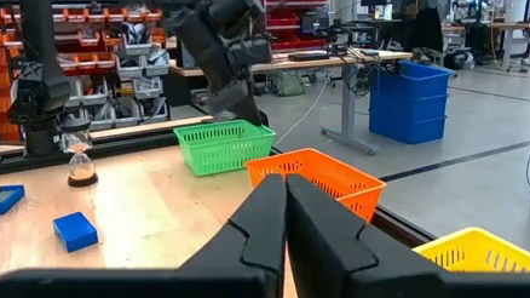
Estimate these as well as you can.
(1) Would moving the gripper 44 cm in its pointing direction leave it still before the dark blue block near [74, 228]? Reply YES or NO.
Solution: NO
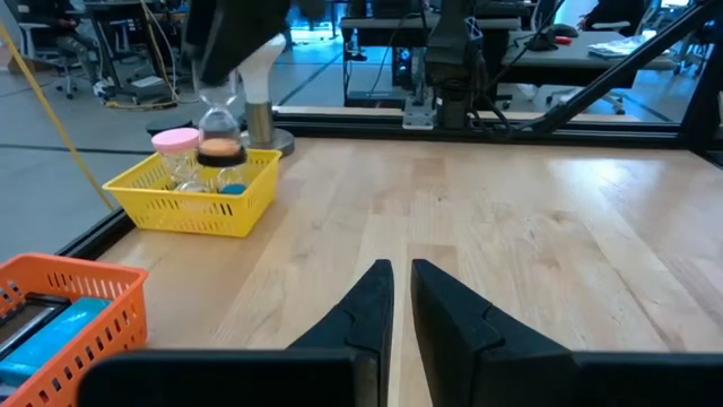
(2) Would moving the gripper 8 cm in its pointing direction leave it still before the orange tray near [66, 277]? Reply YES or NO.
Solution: YES
